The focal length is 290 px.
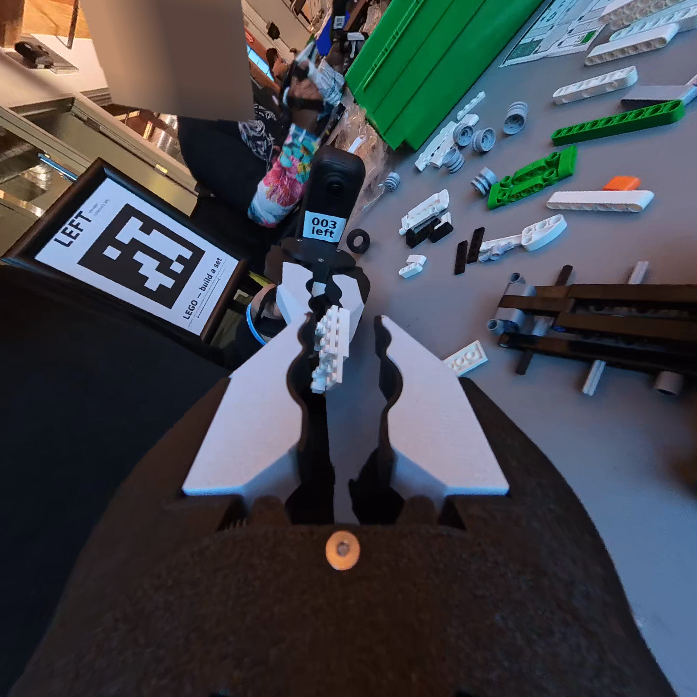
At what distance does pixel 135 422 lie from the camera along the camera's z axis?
244mm

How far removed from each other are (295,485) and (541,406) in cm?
14.2

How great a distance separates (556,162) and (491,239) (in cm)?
6.2

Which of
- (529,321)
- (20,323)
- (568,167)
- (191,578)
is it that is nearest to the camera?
(191,578)

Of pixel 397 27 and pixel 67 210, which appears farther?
pixel 67 210

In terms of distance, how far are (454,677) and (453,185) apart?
34.8 centimetres

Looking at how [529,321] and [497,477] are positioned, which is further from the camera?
[529,321]

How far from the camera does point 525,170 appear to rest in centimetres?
22.1

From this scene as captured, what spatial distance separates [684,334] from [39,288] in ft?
1.516

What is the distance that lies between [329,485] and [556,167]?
310 millimetres

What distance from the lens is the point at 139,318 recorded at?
0.339 metres

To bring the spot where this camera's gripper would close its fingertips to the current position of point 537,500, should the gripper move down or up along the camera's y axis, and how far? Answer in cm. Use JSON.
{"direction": "down", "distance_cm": 4.7}

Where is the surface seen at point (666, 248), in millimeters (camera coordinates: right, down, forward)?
(154, -48, 142)

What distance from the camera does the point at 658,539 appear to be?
0.108m

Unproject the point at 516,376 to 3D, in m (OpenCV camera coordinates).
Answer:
(0.099, 0.016, 0.172)

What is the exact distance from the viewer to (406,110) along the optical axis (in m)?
0.357

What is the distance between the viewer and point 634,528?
0.113m

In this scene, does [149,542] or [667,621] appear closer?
[149,542]

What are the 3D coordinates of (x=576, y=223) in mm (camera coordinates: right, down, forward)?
(142, -78, 182)

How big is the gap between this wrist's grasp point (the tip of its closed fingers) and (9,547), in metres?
0.246

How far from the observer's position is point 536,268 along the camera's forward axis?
0.627 ft

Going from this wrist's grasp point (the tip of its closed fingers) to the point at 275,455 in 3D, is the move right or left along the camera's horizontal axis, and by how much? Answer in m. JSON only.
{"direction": "left", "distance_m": 0.017}

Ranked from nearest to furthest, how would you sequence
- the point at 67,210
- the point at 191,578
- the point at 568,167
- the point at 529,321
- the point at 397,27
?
the point at 191,578 → the point at 529,321 → the point at 568,167 → the point at 397,27 → the point at 67,210

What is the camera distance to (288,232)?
101.7 centimetres

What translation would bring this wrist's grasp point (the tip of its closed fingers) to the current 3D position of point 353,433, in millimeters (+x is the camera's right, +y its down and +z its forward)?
(5, 91, 109)

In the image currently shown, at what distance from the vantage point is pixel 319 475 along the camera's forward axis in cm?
28.1

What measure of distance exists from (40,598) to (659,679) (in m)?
0.280
